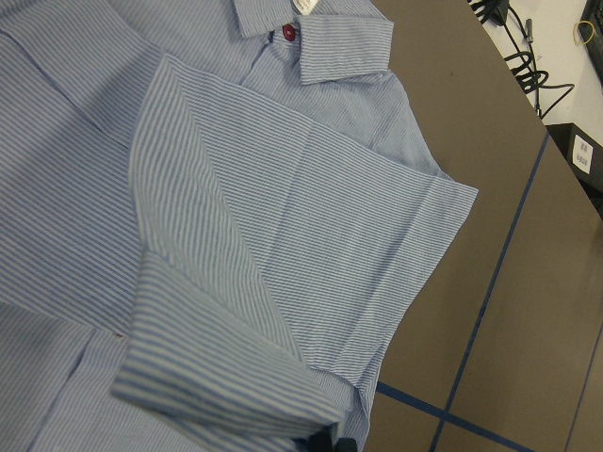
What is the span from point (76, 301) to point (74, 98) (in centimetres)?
11.5

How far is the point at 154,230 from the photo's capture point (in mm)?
200

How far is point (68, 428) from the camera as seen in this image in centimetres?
26.2

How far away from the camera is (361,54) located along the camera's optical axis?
14.40 inches

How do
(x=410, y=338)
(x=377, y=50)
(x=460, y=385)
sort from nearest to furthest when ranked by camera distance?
(x=377, y=50)
(x=410, y=338)
(x=460, y=385)

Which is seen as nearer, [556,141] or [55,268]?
[55,268]

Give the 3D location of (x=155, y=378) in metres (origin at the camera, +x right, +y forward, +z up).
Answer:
(-0.049, 0.146, -0.050)

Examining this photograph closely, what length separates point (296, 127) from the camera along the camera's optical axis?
340 millimetres

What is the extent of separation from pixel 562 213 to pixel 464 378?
30.9cm

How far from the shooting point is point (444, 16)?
1.463 feet

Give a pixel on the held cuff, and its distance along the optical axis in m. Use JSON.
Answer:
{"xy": [218, 376], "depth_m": 0.152}

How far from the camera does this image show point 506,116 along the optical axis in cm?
53.6

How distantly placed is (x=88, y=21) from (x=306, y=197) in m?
0.19

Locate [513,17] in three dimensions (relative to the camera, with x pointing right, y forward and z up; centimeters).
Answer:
(34.2, 70.7, 34.3)

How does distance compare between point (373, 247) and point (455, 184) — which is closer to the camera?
point (373, 247)

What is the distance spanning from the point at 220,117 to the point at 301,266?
0.13 metres

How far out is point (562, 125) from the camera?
29.27 inches

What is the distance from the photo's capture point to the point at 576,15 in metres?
0.85
